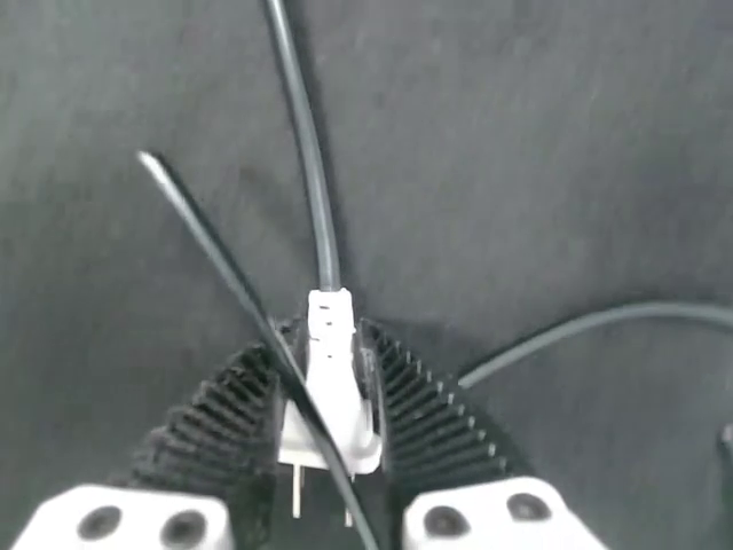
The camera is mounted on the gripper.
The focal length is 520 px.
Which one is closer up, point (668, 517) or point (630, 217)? Point (630, 217)
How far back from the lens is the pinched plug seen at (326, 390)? About 12.1 centimeters
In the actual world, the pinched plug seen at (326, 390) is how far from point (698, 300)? About 9.3 centimeters
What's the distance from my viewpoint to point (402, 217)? About 11.8 centimeters
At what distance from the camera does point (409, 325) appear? About 12.6 centimeters
